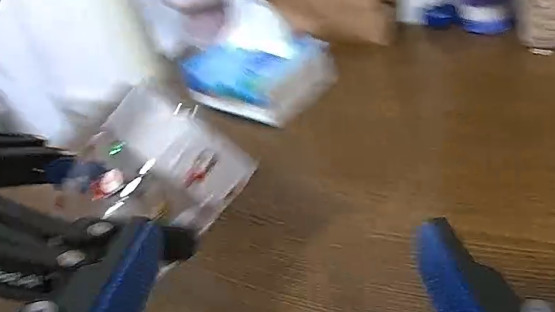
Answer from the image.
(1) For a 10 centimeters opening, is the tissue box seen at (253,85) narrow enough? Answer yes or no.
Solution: yes
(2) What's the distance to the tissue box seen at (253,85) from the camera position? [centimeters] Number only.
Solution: 43.5
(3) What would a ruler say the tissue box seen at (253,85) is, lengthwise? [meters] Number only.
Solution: 0.173
